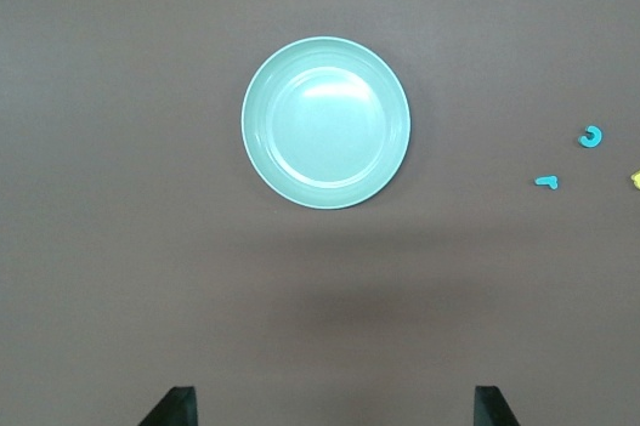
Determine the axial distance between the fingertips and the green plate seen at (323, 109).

41.2 cm.

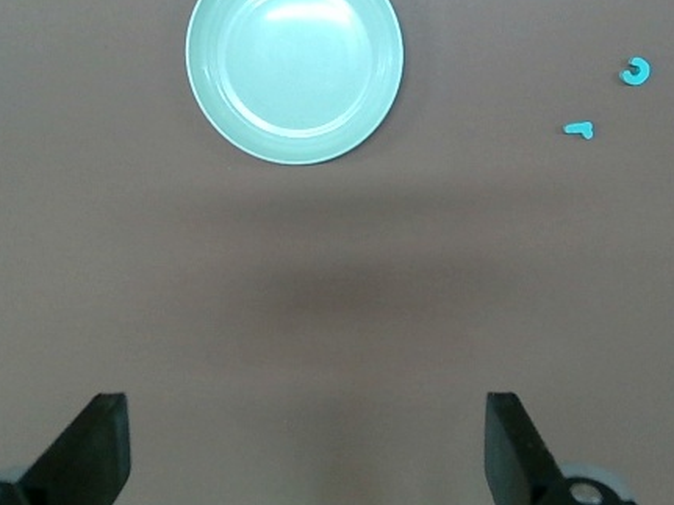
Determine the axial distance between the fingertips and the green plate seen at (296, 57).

41.3 cm.

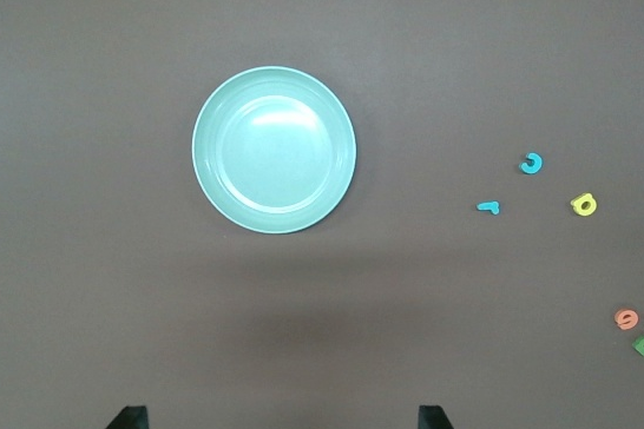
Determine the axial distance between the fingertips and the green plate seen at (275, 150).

41.3 cm.

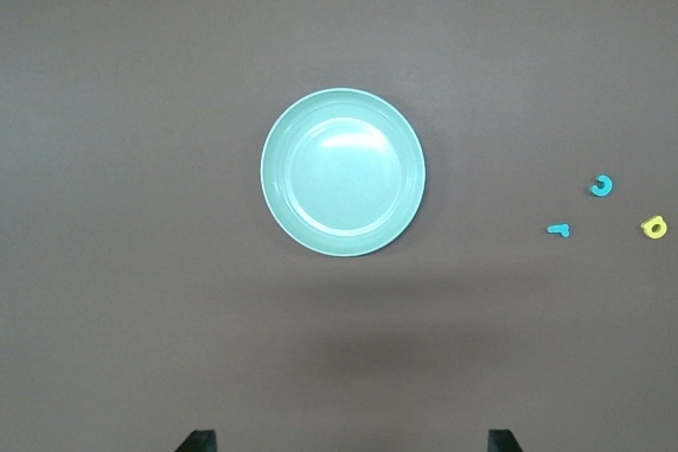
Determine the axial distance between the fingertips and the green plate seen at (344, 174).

41.3 cm.

